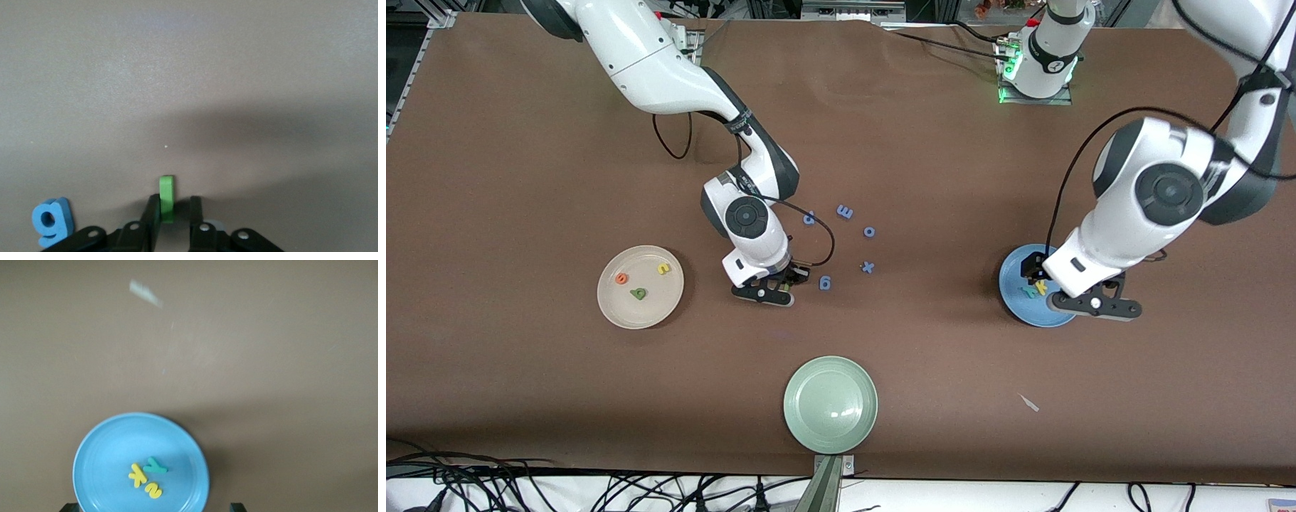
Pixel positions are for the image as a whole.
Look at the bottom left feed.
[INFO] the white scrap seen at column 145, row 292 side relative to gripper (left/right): left
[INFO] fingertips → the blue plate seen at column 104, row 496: 10 in
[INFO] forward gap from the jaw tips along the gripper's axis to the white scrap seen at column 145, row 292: 8 in
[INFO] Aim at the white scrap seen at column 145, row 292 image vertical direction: up
